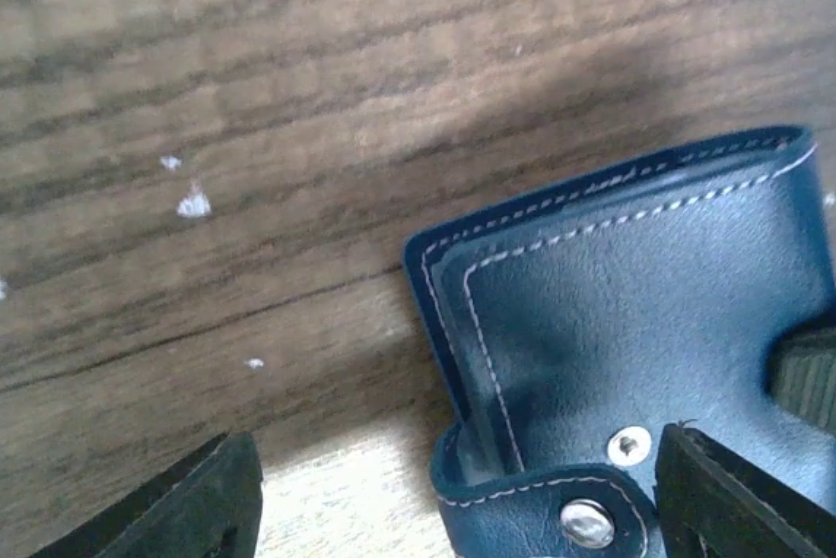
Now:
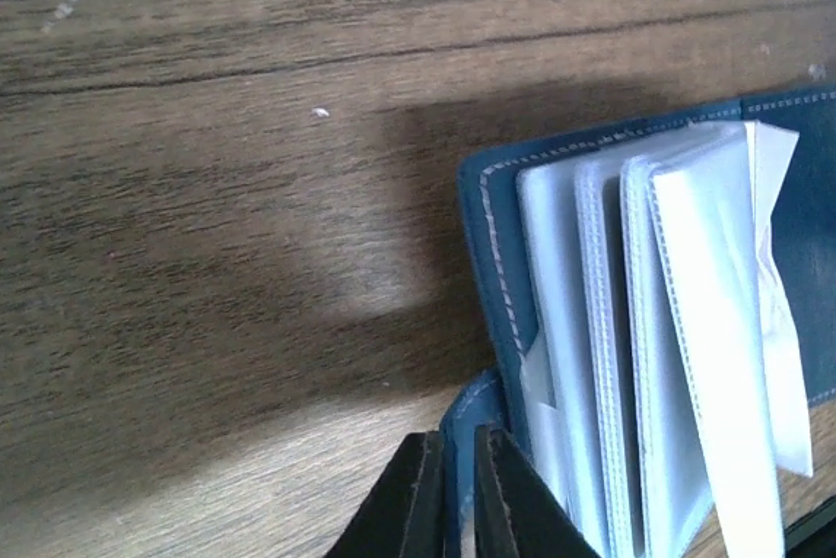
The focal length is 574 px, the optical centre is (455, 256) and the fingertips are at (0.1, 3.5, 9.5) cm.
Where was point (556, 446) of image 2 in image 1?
out of view
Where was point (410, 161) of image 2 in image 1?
[357, 391]
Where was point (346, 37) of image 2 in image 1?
[276, 282]
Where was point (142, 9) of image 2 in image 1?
[50, 302]
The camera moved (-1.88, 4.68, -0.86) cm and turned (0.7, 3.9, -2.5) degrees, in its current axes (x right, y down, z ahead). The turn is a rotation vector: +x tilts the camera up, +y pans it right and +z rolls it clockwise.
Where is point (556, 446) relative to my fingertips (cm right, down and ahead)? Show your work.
Match in image 1: out of view, so can't triangulate
Depth ≈ 10.9 cm
Right of the camera = (x - centre x) · depth / focal length = (556 - 455) · 10.9 / 574 = 1.9 cm
Down from the camera = (y - centre y) · depth / focal length = (446 - 256) · 10.9 / 574 = 3.6 cm
Offset = (right, down, depth) - fingertips = (1.9, 3.6, 10.9) - (0.1, 3.5, 9.5) = (1.8, 0.1, 1.4) cm
Would the fingertips close on that exact spot? maybe
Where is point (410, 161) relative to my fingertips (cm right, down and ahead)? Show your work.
Match in image 1: (357, 391)
Lens distortion: small
Without the rotation = (357, 391) rotated by (-0.7, -3.9, 2.5) degrees = (310, 395)
Parallax in y = 395 - 161 = 234 px
Pixels from centre = 395 - 256 = 139 px
Depth = (focal length · move down - pixels from centre · move ahead) / parallax = (574 · 4.68 - 139 · (-0.86)) / 234 = (2686.32 - (-119.54)) / 234 = 2805.86 / 234 = 12.0 cm
Right of the camera = (x - centre x) · depth / focal length = (410 - 455) · 12.0 / 574 = -0.9 cm
Down from the camera = (y - centre y) · depth / focal length = (161 - 256) · 12.0 / 574 = -2.0 cm
Offset = (right, down, depth) - fingertips = (-0.9, -2.0, 12.0) - (0.1, 3.5, 9.5) = (-1.0, -5.5, 2.5) cm
Would the fingertips close on that exact spot? no
